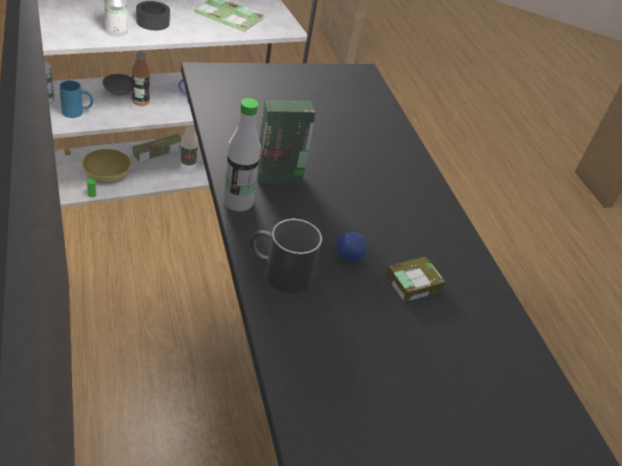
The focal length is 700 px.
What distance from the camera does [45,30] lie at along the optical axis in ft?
6.826

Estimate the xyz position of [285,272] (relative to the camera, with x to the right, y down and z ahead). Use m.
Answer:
(-0.044, 0.068, 1.199)

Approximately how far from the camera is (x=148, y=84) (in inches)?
92.33

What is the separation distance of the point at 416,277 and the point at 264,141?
1.306 ft

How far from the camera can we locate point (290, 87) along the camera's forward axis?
173.5 cm

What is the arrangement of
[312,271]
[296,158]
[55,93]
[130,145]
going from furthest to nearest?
[130,145]
[55,93]
[296,158]
[312,271]

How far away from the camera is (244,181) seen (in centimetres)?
132.0

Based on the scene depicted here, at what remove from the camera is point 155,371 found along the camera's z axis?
1.986m

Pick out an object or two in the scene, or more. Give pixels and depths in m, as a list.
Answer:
- ball (351, 247): 1.275 m
- bottle (242, 160): 1.285 m
- box (415, 278): 1.271 m

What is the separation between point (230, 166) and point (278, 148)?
0.125 metres

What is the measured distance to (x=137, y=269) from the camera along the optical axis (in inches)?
88.81

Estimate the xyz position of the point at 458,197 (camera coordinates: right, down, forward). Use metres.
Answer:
(0.597, -0.144, 2.809)

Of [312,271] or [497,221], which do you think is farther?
[497,221]

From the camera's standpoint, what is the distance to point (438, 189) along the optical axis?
1525 millimetres

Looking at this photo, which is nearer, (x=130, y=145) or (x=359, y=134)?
(x=359, y=134)

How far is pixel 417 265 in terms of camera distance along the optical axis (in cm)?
129.7

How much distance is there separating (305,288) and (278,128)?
0.325 meters

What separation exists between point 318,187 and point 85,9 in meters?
1.209
